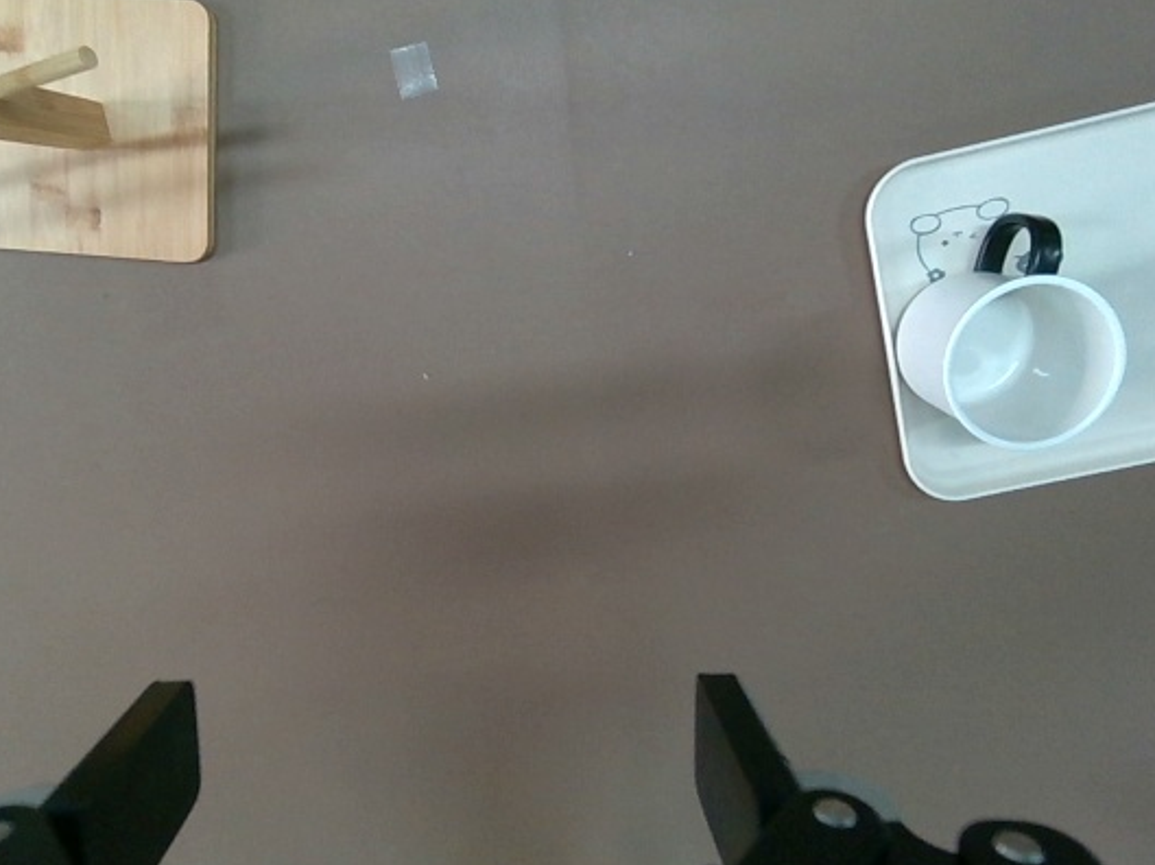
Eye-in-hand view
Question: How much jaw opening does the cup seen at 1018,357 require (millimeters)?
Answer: around 108 mm

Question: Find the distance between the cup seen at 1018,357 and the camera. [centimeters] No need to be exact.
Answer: around 52 cm

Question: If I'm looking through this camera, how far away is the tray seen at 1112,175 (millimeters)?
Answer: around 504 mm

